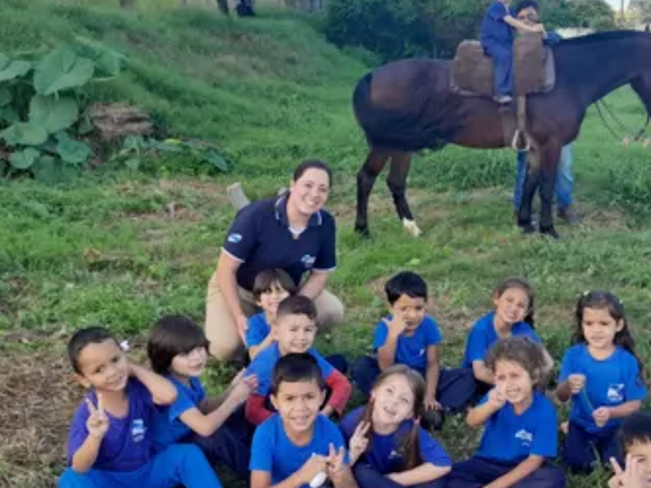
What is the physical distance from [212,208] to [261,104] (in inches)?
32.7

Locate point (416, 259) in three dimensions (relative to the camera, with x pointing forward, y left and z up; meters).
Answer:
(4.59, -0.49, -0.08)

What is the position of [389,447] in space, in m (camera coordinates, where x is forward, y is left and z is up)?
(2.94, -0.22, -0.69)

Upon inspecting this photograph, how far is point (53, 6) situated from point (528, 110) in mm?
2873

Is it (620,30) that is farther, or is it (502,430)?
(620,30)

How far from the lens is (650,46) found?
4339 millimetres

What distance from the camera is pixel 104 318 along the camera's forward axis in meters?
4.38

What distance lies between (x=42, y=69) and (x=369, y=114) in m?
2.62

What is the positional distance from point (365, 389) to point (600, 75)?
2.11 m

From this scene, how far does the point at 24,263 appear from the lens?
5027mm

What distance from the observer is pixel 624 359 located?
3.14 meters

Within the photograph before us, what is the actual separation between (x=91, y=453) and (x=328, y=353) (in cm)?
150

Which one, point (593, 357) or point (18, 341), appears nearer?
point (593, 357)

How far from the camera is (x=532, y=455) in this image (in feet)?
9.58

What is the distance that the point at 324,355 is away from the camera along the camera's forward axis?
3.94 metres

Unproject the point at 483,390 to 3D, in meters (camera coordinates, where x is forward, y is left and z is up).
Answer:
(3.62, -0.67, -0.62)

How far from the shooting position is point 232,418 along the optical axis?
128 inches

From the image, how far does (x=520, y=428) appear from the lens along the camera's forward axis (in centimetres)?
296

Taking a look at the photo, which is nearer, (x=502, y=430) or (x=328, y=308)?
(x=502, y=430)

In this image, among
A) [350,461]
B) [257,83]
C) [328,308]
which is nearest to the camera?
[350,461]

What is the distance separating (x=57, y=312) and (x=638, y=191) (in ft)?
10.1

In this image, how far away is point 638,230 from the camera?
4.47m

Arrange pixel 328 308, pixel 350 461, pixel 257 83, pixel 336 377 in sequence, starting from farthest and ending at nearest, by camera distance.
1. pixel 257 83
2. pixel 328 308
3. pixel 336 377
4. pixel 350 461
